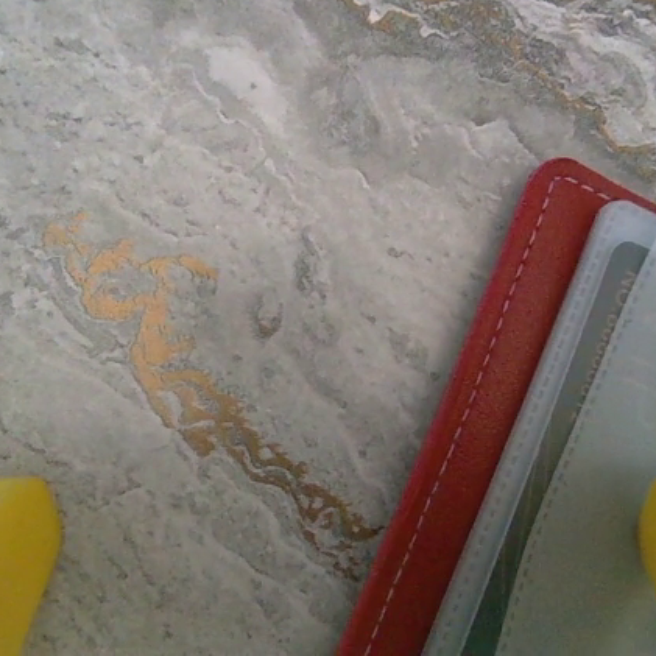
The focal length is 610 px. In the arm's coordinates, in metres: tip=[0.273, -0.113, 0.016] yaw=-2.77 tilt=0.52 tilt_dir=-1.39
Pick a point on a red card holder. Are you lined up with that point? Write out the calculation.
Red card holder: pixel (564, 197)
Going straight down, the gripper lands at: (339, 501)
Gap right in the image ≈ 0.036 m
Gap up in the image ≈ 0.049 m
Image right, in the arm's axes = (cos(yaw), sin(yaw)) = (cos(-2.77), sin(-2.77)) = (-0.932, -0.363)
Image up, in the arm's axes = (-sin(yaw), cos(yaw)) = (0.363, -0.932)
Move = gap right × image right + gap up × image up = 0.036 × (-0.932, -0.363) + 0.049 × (0.363, -0.932) = (-0.016, -0.059) m
Target = tip + move = (0.273, -0.113) + (-0.016, -0.059) = (0.257, -0.172) m
Distance to move = √((-0.016)² + (-0.059)²) = 0.061 m
Lined up (within 0.02 m)? 0.061 ≥ 0.02, so no
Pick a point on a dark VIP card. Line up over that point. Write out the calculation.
Dark VIP card: pixel (627, 259)
Going straight down, the gripper lands at: (339, 501)
Gap right in the image ≈ 0.045 m
Gap up in the image ≈ 0.038 m
Image right, in the arm's axes = (cos(yaw), sin(yaw)) = (cos(-2.77), sin(-2.77)) = (-0.932, -0.363)
Image up, in the arm's axes = (-sin(yaw), cos(yaw)) = (0.363, -0.932)
Move = gap right × image right + gap up × image up = 0.045 × (-0.932, -0.363) + 0.038 × (0.363, -0.932) = (-0.028, -0.052) m
Target = tip + move = (0.273, -0.113) + (-0.028, -0.052) = (0.245, -0.165) m
Distance to move = √((-0.028)² + (-0.052)²) = 0.059 m
Lined up to begin with (within 0.02 m)? 0.059 ≥ 0.02, so no
